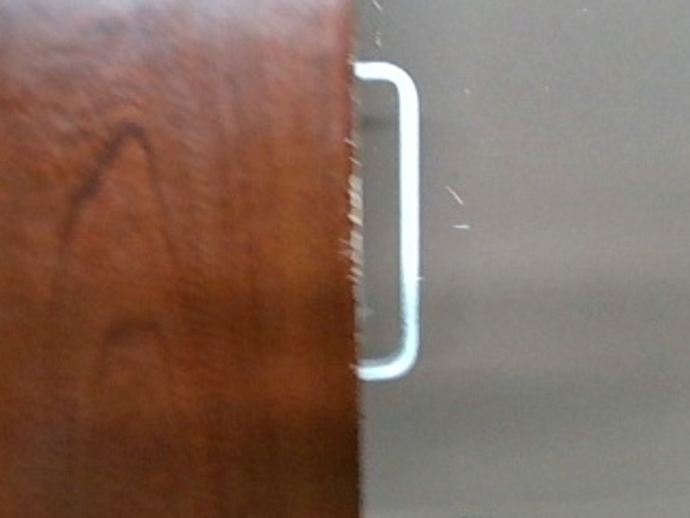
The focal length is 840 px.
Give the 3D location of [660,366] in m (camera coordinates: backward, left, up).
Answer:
(-0.638, -0.230, -0.078)

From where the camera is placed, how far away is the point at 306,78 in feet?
1.184

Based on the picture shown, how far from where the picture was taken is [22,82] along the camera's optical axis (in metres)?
0.349

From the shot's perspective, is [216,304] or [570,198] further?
[570,198]

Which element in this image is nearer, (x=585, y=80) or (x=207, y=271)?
(x=207, y=271)

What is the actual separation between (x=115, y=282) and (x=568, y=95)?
0.357 meters

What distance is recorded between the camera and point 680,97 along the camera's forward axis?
594 mm

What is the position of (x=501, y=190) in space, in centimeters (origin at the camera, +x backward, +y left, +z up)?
(-59.6, -10.9, 4.9)

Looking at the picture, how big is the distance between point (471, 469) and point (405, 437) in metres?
0.057

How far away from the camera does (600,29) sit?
578 mm

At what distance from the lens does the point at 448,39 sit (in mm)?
569

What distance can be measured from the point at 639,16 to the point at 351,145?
1.014 ft

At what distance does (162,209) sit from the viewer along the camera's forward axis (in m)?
0.368

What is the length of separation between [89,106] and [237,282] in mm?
103

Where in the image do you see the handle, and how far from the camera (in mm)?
[409, 222], 593 mm

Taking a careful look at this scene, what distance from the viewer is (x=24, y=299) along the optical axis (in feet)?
1.216

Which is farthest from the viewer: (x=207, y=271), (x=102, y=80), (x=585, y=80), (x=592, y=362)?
(x=592, y=362)

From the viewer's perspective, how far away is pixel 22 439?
1.264 ft
